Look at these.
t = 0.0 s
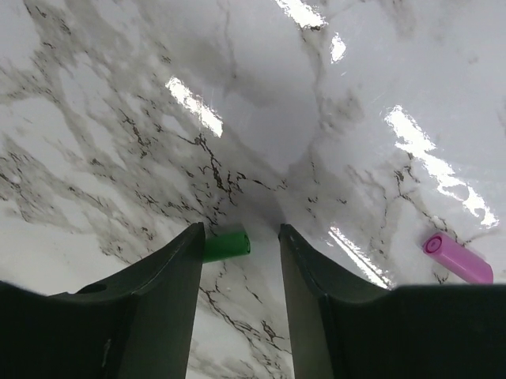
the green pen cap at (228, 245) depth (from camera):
15 cm
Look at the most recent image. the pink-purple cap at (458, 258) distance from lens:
14 cm
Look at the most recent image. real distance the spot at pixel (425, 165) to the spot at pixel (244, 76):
9 cm
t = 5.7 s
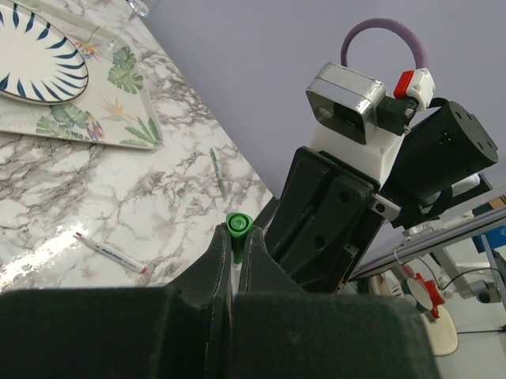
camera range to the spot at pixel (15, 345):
3 cm
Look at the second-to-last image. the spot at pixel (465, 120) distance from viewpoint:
12 cm
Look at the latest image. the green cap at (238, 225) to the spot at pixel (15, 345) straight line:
11 cm
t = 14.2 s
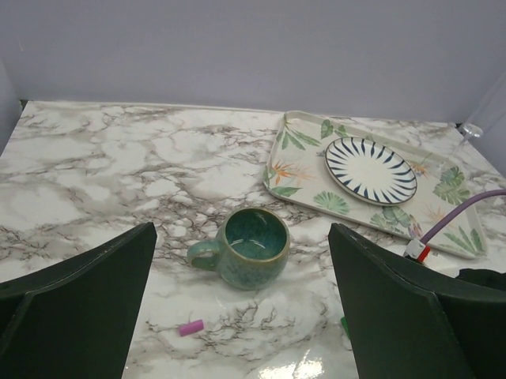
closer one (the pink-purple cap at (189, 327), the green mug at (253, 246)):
The pink-purple cap
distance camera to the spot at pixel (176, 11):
59 cm
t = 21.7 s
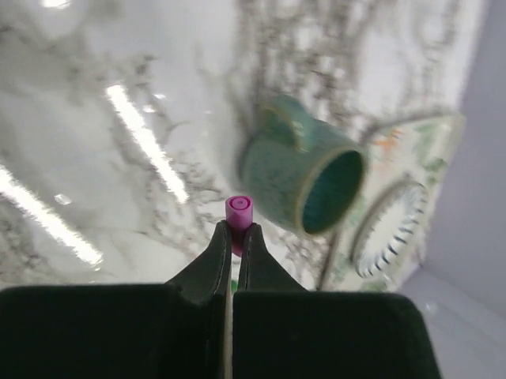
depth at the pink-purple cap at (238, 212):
13 cm
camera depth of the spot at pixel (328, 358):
3 cm
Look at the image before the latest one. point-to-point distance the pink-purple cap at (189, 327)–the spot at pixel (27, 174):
38 cm
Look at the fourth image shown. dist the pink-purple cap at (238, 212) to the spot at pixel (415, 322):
10 cm
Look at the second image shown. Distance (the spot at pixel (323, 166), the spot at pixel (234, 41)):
72 cm
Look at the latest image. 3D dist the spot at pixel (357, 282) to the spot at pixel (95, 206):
55 cm
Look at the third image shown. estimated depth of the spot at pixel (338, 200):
60 cm
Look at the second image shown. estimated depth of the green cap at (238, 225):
13 cm
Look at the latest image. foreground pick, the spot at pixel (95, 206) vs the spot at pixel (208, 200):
The spot at pixel (95, 206)
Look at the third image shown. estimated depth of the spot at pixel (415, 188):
64 cm
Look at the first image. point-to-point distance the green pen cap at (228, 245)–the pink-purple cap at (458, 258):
11 cm
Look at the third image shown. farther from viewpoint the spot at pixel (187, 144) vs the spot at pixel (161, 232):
The spot at pixel (187, 144)
